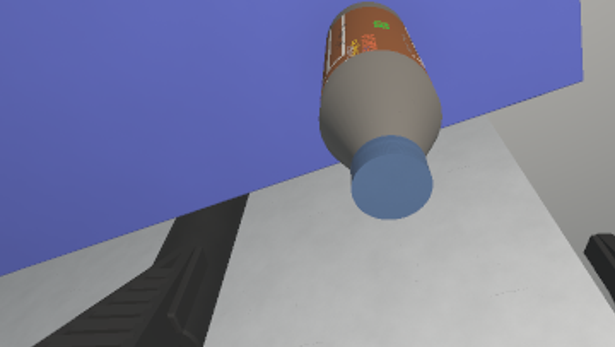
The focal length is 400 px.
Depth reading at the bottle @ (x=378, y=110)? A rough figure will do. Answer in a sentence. Relative to the camera, the bottle @ (x=378, y=110) sits at a depth of 0.16 meters.
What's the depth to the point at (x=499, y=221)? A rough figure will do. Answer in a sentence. In this image, the depth of the point at (x=499, y=221) is roughly 0.56 meters.
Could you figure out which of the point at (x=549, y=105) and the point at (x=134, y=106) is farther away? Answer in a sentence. From the camera's viewpoint, the farther of the point at (x=549, y=105) and the point at (x=134, y=106) is the point at (x=549, y=105).
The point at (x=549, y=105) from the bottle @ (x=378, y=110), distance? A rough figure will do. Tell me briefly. Straight-line distance, the point at (x=549, y=105) to the bottle @ (x=378, y=110): 1.06 meters.
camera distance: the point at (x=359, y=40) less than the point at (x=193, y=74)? Yes
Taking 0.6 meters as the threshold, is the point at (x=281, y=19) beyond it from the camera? No
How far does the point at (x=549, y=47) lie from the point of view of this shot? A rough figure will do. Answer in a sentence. The point at (x=549, y=47) is at a depth of 0.27 meters.
